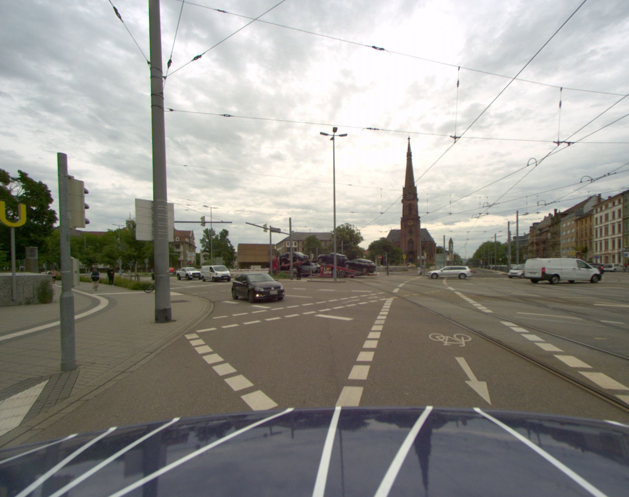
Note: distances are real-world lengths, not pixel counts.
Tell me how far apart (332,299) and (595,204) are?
90.0 meters

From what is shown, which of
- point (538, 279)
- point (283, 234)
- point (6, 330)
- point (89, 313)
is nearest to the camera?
point (6, 330)

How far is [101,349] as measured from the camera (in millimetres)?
6235

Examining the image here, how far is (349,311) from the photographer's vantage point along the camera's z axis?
9807 millimetres

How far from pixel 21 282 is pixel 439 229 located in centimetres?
3377

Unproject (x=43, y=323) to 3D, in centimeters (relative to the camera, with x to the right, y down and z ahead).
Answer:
(-845, 241, 914)

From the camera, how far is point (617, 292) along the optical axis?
12.7m

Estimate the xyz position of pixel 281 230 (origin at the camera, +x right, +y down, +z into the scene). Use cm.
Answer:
(-357, -188, 3138)

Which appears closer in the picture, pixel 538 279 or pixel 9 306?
pixel 9 306

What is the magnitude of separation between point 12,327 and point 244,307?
6.93 meters

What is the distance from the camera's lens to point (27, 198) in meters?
44.3

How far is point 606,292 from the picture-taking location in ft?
42.6

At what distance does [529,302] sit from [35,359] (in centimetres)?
1485

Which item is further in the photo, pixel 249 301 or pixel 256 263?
pixel 256 263

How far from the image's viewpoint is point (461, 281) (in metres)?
25.0

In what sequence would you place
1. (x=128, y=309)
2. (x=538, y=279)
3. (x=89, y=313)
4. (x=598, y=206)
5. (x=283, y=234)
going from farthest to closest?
(x=598, y=206) > (x=283, y=234) > (x=538, y=279) > (x=128, y=309) > (x=89, y=313)

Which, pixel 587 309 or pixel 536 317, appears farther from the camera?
pixel 587 309

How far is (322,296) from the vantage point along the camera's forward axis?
15.0 m

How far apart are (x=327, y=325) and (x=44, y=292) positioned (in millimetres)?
14060

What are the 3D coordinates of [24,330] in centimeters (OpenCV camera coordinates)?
(-800, 234, 811)

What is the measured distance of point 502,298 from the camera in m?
11.7

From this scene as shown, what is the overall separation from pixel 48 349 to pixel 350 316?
24.4 ft

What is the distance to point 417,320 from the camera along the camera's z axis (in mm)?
7510
